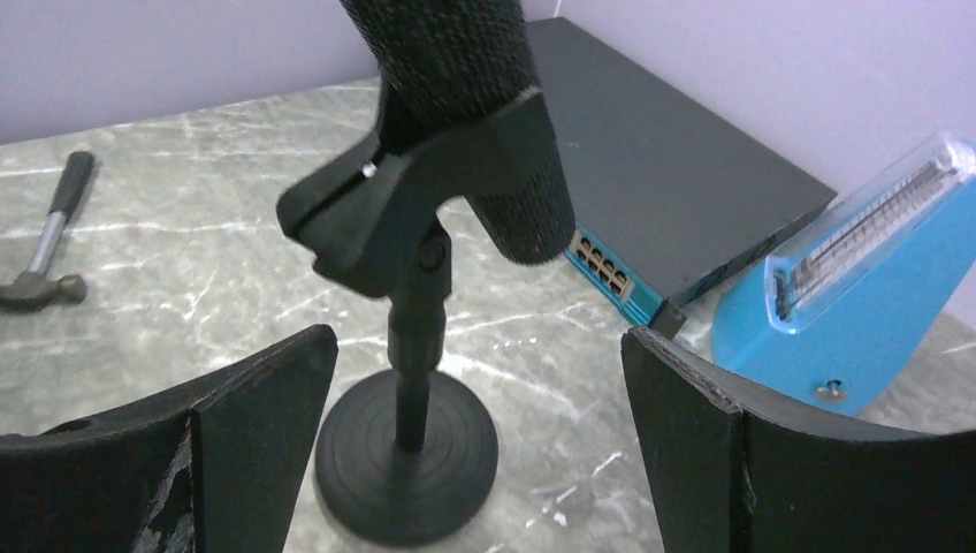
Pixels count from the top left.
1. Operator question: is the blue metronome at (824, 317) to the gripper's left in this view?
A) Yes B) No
B) No
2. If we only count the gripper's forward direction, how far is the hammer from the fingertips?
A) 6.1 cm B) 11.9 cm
B) 11.9 cm
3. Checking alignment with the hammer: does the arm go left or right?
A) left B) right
A) left
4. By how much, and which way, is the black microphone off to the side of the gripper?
Left by 0.7 cm.
